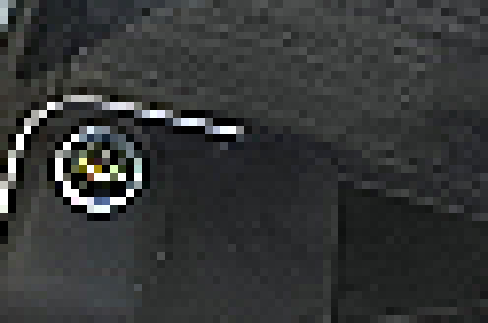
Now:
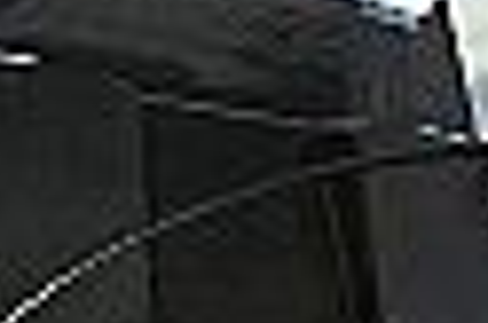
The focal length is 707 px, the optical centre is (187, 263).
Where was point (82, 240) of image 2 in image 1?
[267, 321]
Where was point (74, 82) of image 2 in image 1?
[279, 161]
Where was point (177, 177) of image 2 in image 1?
[364, 264]
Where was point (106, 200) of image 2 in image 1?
[296, 283]
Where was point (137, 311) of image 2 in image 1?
out of view
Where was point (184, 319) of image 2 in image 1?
out of view
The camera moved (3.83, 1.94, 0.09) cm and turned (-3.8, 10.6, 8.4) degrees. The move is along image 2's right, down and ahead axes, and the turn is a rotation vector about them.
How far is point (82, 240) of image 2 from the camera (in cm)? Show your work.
In image 1: (267, 321)
Lens distortion: small
Without the rotation = (267, 321) rotated by (3.8, -10.6, -8.4) degrees = (140, 271)
Shift in x = 140 − 82 = 58 px
Pixels from centre = 140 − 187 = -47 px
Depth = (focal length × move right − pixels from centre × move ahead) / shift = (707 × 3.83 − (-47) × 0.09) / 58 = (2707.81 − (-4.23)) / 58 = 2712.04 / 58 = 46.8 cm
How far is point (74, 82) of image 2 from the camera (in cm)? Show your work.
In image 1: (279, 161)
Lens distortion: small
Without the rotation = (279, 161) rotated by (3.8, -10.6, -8.4) degrees = (129, 110)
Shift in x = 129 − 74 = 55 px
Pixels from centre = 129 − 187 = -58 px
Depth = (focal length × move right − pixels from centre × move ahead) / shift = (707 × 3.83 − (-58) × 0.09) / 55 = (2707.81 − (-5.22)) / 55 = 2713.03 / 55 = 49.3 cm
